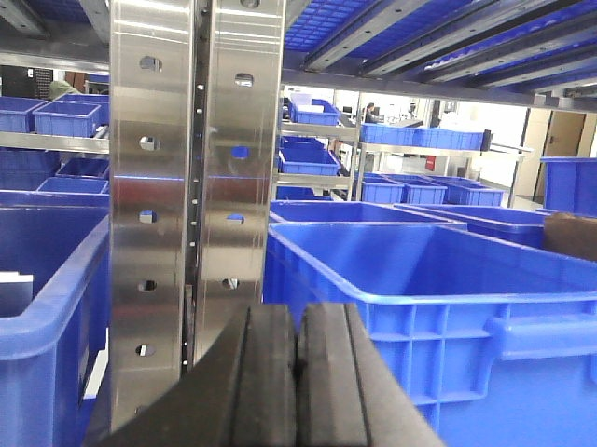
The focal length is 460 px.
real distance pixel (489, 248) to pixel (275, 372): 25 inches
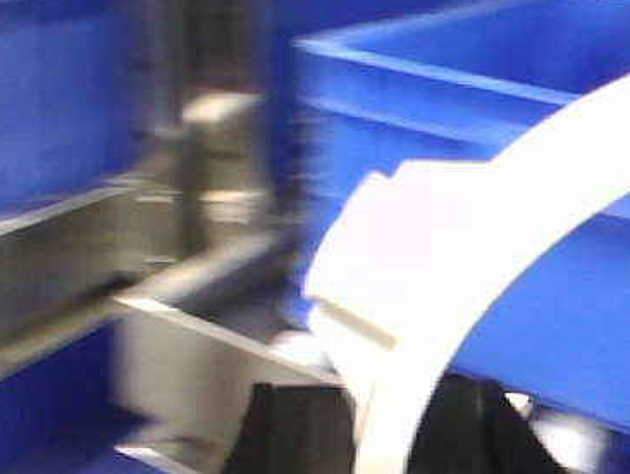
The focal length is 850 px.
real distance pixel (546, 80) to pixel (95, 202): 17 inches
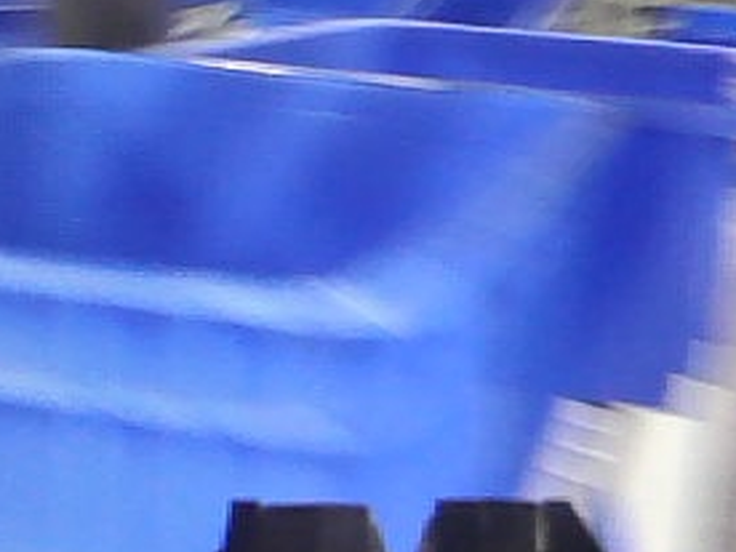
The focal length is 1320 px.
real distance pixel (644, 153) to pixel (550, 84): 18 inches
